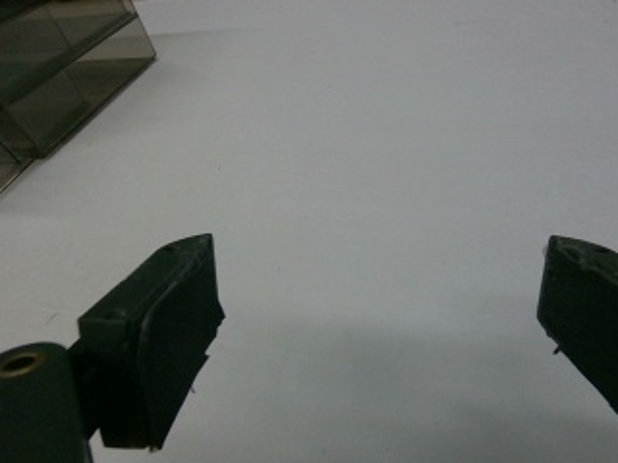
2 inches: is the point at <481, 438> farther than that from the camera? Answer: Yes.
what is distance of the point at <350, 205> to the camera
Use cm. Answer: Roughly 18.1 centimetres.
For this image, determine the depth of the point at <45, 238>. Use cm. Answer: Roughly 21.0 centimetres.
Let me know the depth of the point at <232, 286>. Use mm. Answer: Roughly 164 millimetres.
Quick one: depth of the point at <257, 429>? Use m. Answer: Roughly 0.124 metres.
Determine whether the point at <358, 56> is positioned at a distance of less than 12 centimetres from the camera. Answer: No.
